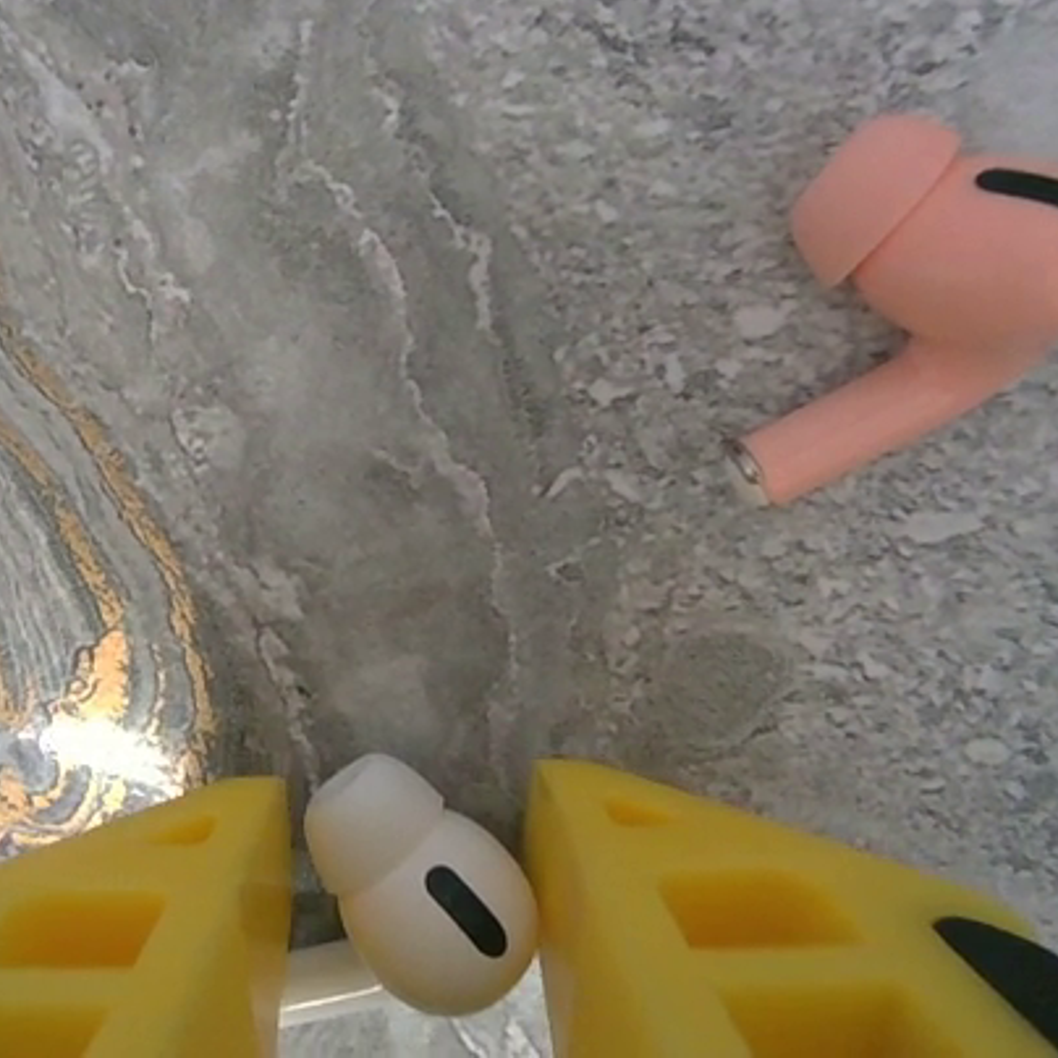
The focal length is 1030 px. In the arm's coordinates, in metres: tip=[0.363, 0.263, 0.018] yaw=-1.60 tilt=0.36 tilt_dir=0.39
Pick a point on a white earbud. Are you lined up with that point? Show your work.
White earbud: at (443, 923)
Spot straight below the gripper: (410, 817)
Offset right in the picture: about 0.004 m
Offset up in the picture: about -0.005 m
Picture right, in the arm's axes = (cos(yaw), sin(yaw)) = (cos(-1.60), sin(-1.60)) = (-0.029, -1.000)
Picture up, in the arm's axes = (-sin(yaw), cos(yaw)) = (1.000, -0.029)
Move = offset right * picture right + offset up * picture up = 0.004 * (-0.029, -1.000) + (-0.005) * (1.000, -0.029) = (-0.005, -0.004) m
Target = tip + move = (0.363, 0.263) + (-0.005, -0.004) = (0.358, 0.259) m
Distance to move = sqrt((-0.005)^2 + (-0.004)^2) = 0.006 m
Lined up (within 0.02 m)? 0.006 < 0.02, so yes
